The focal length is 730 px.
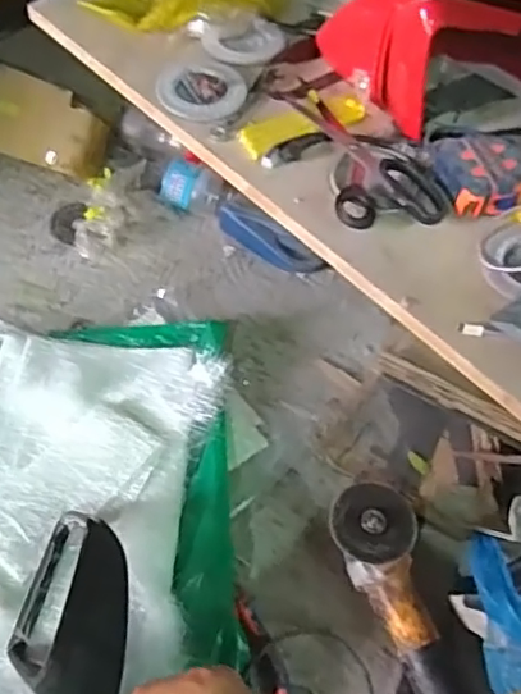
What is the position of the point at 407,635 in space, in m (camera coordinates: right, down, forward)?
(0.169, 0.335, 0.839)

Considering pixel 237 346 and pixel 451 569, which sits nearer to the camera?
pixel 451 569

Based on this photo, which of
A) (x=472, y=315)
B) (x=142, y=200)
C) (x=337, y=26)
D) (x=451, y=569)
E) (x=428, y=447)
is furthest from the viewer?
(x=142, y=200)

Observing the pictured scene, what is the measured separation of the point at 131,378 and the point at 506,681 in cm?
59.7

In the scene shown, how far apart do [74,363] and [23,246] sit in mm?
270

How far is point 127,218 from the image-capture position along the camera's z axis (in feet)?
4.010

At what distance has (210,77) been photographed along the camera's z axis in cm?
82.2

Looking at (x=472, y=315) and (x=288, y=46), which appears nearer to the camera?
(x=472, y=315)

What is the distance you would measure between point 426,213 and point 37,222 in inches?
28.99

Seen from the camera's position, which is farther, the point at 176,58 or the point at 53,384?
the point at 53,384

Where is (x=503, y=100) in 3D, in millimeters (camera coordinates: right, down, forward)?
(271, -275, 854)

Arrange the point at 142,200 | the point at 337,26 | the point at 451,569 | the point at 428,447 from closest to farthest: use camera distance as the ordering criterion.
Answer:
the point at 337,26, the point at 451,569, the point at 428,447, the point at 142,200

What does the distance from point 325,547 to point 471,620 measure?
198 mm

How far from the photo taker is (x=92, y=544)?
2.540ft

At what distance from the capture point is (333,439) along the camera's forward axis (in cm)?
102.5

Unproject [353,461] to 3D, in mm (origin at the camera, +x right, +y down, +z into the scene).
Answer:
(128, 160, 1012)

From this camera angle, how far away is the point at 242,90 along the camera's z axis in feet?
2.691

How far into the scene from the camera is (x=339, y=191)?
0.745 m

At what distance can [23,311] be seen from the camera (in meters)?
1.121

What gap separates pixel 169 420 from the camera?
989mm

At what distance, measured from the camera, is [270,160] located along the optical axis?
76.4cm

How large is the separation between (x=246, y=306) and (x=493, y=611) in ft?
1.924

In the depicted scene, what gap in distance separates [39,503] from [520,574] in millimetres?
609
